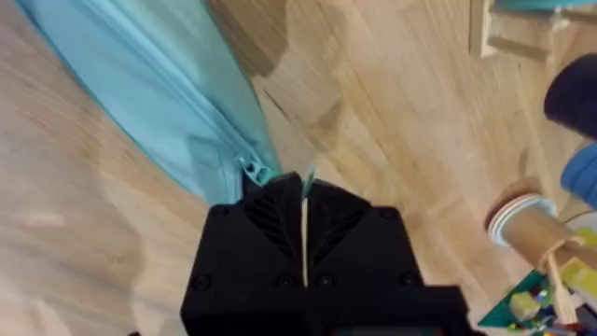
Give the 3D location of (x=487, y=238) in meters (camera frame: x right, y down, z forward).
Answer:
(0.246, 0.100, 0.454)

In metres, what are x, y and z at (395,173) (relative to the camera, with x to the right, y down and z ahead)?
(0.094, 0.010, 0.347)

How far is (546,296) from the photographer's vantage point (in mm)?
535

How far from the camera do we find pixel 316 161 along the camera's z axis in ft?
1.031

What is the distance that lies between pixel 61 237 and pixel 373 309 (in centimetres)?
29.3

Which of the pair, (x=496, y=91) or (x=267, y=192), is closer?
(x=267, y=192)

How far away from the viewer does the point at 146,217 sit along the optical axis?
0.987 ft

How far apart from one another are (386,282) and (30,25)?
0.806 feet

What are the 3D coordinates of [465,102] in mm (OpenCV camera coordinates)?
(153, -57, 320)

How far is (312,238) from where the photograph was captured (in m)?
0.157

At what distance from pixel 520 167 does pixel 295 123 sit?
0.922 feet

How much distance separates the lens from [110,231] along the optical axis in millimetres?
299

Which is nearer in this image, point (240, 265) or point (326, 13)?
point (240, 265)

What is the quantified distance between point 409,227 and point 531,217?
14.2 cm

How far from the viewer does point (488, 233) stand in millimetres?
448

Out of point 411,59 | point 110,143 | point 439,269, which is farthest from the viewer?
point 439,269

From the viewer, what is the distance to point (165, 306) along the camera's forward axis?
0.370 metres

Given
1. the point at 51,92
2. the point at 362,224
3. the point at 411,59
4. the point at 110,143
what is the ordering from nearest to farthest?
the point at 362,224, the point at 51,92, the point at 110,143, the point at 411,59

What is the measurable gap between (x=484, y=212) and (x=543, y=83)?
0.165 m

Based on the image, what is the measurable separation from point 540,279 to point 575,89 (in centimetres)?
36.2

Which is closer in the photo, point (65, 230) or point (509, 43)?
point (509, 43)

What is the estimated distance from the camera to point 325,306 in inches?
4.26

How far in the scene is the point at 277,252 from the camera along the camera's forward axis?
0.463ft
